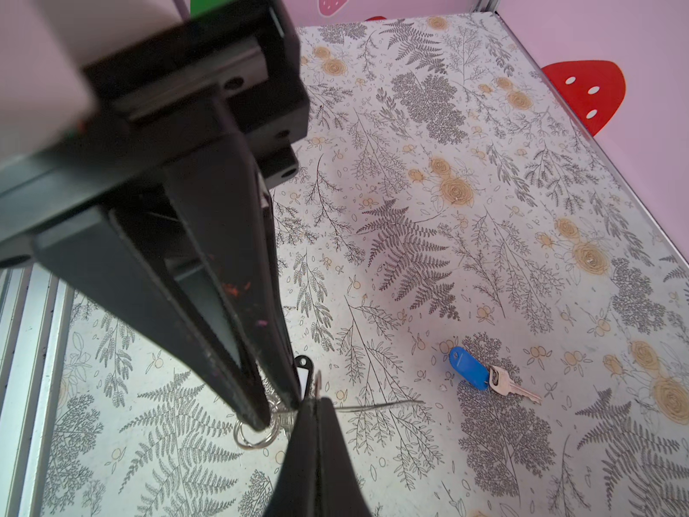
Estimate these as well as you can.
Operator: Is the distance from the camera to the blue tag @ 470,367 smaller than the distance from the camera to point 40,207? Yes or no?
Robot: No
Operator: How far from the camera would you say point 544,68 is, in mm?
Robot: 551mm
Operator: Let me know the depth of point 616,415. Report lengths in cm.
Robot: 31.5cm
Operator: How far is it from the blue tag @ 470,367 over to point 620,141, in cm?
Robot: 42.1cm
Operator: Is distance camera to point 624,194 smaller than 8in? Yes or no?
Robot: No
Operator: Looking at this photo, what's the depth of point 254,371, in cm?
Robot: 10.4cm
